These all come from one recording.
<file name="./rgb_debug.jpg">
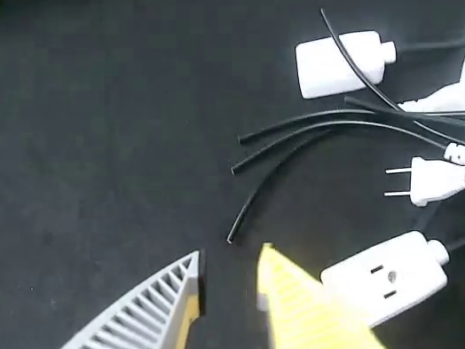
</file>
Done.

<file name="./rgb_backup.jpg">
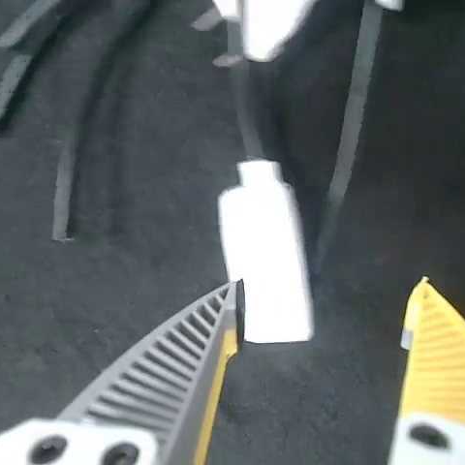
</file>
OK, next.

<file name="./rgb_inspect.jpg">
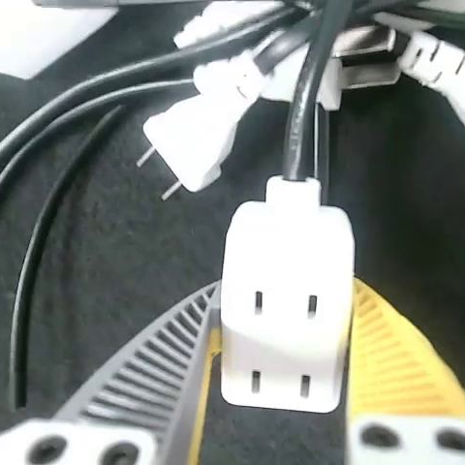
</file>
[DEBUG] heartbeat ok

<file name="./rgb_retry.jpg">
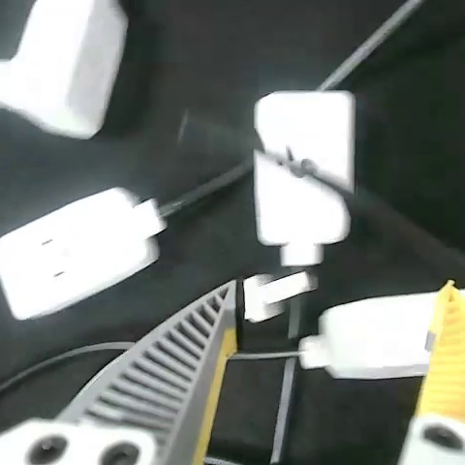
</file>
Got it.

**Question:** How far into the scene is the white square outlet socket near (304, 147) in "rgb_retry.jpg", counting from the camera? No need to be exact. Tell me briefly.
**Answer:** Maybe 14 centimeters.

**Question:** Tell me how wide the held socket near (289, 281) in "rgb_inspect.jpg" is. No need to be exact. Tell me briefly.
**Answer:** It measures about 3 centimeters.

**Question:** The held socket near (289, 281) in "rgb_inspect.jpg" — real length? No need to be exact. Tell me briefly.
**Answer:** 6 centimeters or so.

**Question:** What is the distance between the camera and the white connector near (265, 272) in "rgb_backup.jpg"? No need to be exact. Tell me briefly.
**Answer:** Close to 13 centimeters.

